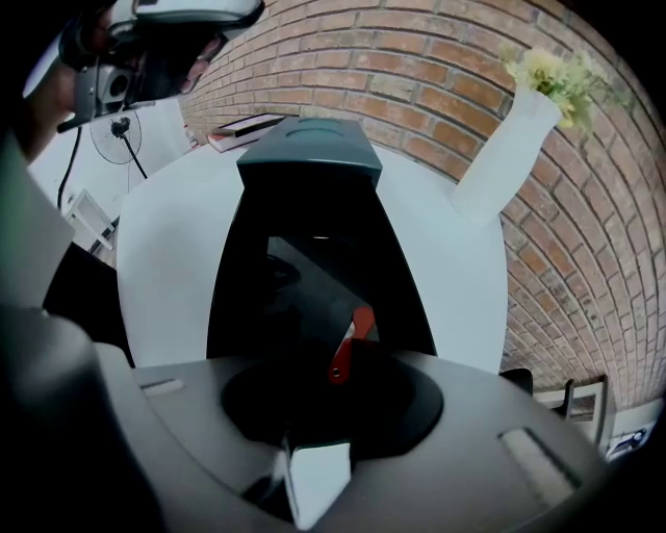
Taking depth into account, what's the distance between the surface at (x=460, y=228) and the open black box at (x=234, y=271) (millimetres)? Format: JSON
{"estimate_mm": 310}
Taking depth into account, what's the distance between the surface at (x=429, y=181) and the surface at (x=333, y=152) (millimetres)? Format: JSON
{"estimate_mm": 254}
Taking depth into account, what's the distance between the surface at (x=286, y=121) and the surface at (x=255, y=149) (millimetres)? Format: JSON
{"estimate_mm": 160}
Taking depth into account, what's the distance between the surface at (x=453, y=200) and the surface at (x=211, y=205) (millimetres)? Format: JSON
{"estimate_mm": 419}
